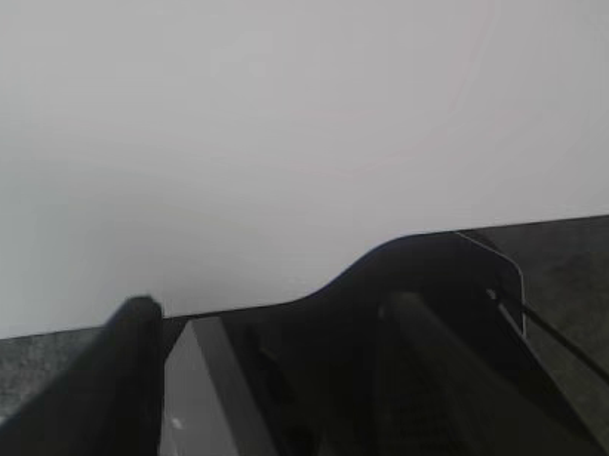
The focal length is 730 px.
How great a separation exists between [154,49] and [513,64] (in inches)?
6.45

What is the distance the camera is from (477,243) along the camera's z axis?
1.12 meters

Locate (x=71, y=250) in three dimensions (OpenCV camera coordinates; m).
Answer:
(-0.096, 0.010, 0.298)

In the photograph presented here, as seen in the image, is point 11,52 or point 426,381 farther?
point 11,52

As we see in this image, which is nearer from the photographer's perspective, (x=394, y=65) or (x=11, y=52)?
(x=11, y=52)

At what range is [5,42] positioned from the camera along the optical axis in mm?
278

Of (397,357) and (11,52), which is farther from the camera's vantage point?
(11,52)

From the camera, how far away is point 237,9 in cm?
30.1

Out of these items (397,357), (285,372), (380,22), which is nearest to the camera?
(397,357)

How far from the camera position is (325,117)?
31.8cm

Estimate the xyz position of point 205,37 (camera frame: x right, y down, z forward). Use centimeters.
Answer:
(-4.2, -8.0, 29.9)

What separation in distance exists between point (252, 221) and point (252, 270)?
21 millimetres

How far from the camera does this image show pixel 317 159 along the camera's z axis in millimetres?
320

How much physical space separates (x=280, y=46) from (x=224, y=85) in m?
0.03

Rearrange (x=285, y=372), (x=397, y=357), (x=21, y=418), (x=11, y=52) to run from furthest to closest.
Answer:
(x=285, y=372)
(x=11, y=52)
(x=397, y=357)
(x=21, y=418)

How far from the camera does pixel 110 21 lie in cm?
28.8

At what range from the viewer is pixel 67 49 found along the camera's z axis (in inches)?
11.21

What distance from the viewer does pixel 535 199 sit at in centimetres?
35.2

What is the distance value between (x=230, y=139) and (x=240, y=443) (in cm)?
52.2

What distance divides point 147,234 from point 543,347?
115.5 cm

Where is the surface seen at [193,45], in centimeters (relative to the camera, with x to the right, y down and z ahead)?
(-4.6, -7.6, 29.8)

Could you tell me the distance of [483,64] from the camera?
33.4 centimetres

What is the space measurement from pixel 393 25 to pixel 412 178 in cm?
6.9
